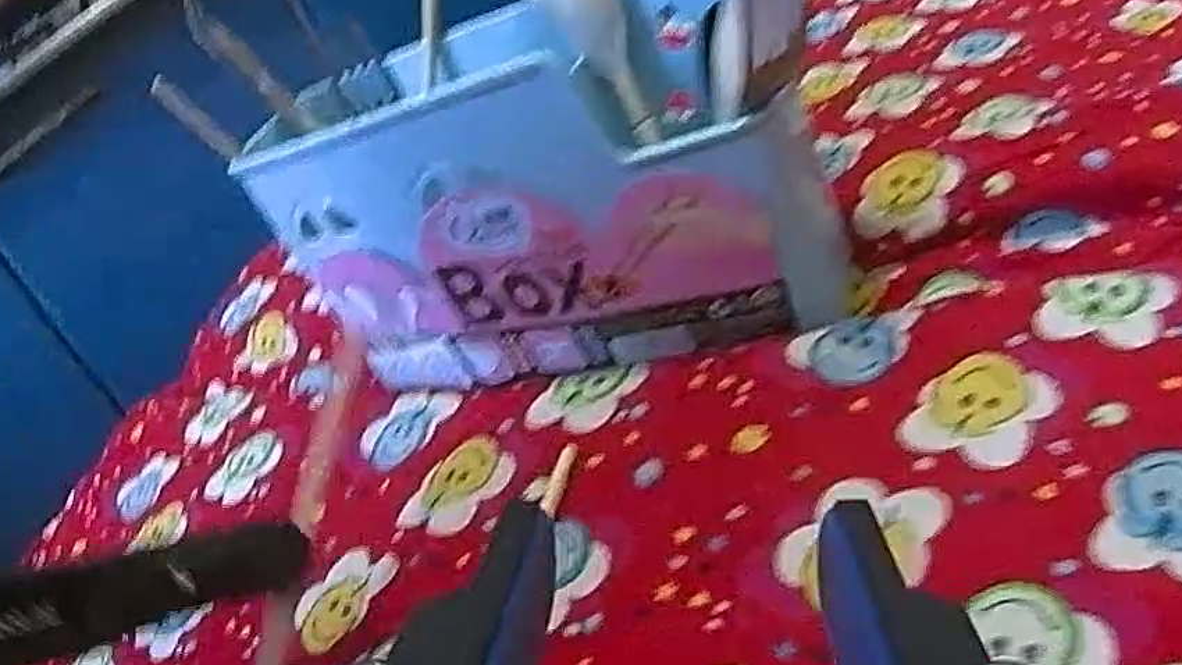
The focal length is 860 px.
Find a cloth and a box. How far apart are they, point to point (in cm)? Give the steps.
Cloth: pixel (1168, 394), depth ≈ 18.6 cm
Box: pixel (488, 224), depth ≈ 25.3 cm
Offset in the image plane ≈ 18.4 cm
Depth offset = 25.3 - 18.6 = 6.7 cm
Distance = sqrt(offset in the image plane^2 + depth offset^2) = sqrt(18.4^2 + 6.7^2) = 19.6 cm
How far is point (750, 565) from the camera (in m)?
0.198
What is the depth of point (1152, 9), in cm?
34.0
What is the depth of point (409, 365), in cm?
31.0
